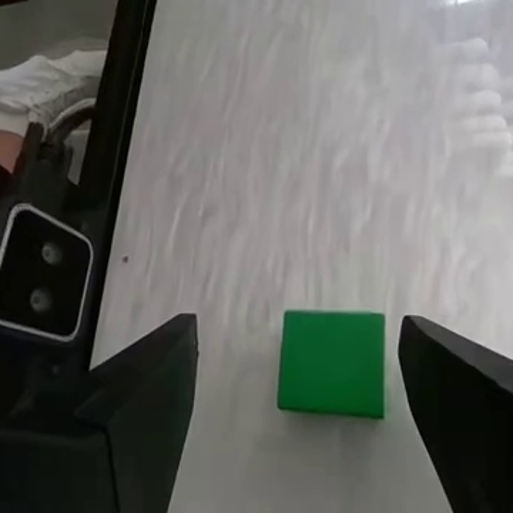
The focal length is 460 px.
> For alignment with the green block located at (332, 362), is a rightward move of the end effector required? (yes/no)
yes
> Based on the hand-eye camera, up or down to aim at the green block located at (332, 362)?
down
> How far back from the lens is the green block located at (332, 362)? (Unit: inches) No need to be exact. Don't use digits.
five inches
